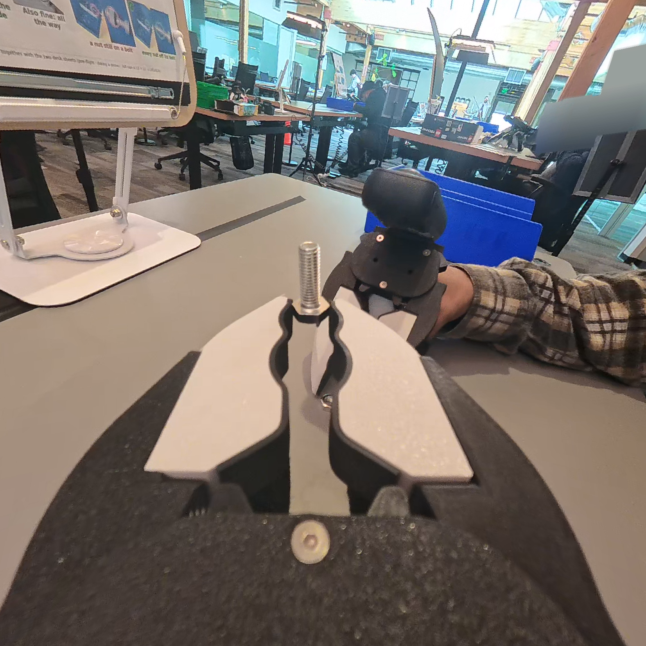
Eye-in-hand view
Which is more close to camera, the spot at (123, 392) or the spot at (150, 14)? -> the spot at (123, 392)
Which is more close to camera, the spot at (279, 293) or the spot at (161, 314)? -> the spot at (161, 314)
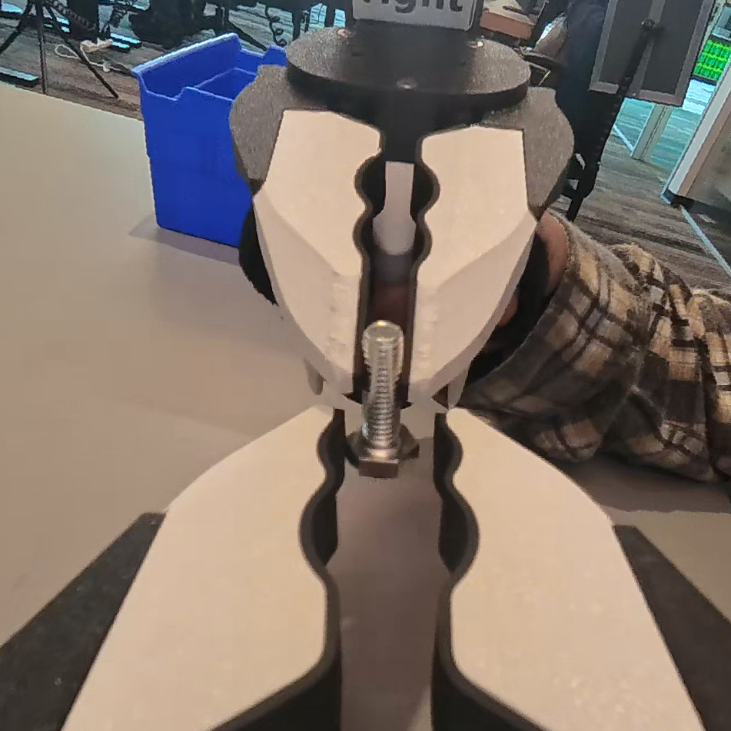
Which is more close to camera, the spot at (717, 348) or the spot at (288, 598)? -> the spot at (288, 598)
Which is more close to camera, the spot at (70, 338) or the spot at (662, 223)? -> the spot at (70, 338)
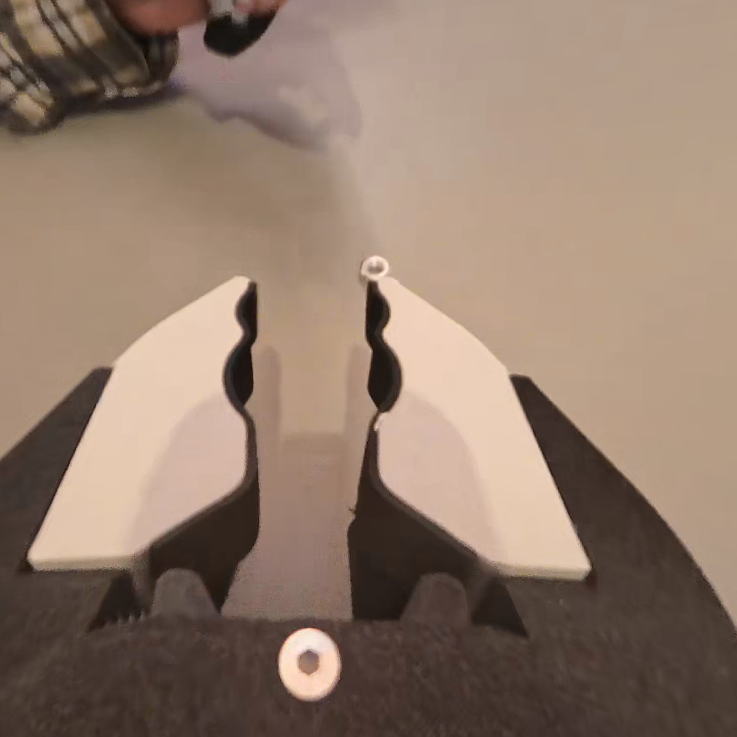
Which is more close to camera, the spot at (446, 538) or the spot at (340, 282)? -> the spot at (446, 538)
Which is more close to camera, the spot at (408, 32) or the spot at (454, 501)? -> the spot at (454, 501)
